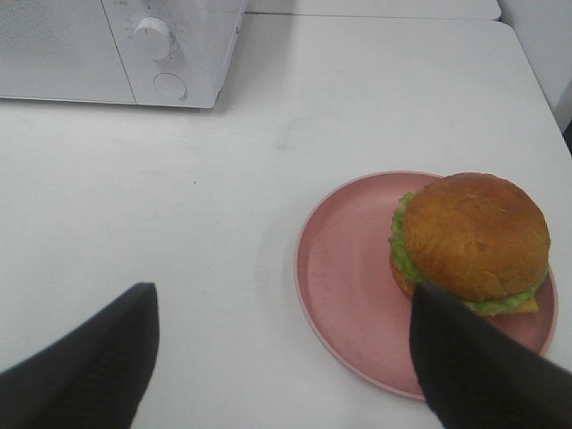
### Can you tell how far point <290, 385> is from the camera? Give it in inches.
13.3 inches

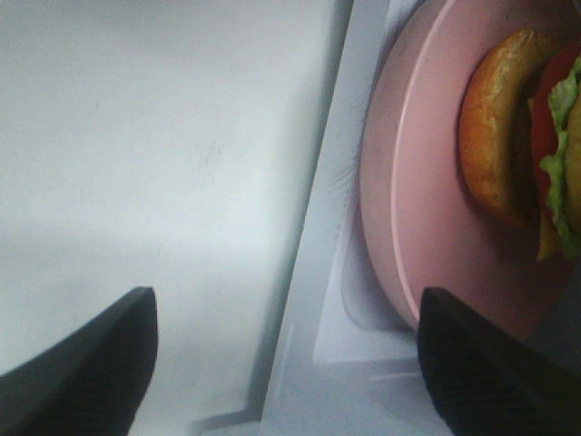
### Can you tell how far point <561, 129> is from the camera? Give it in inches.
8.6 inches

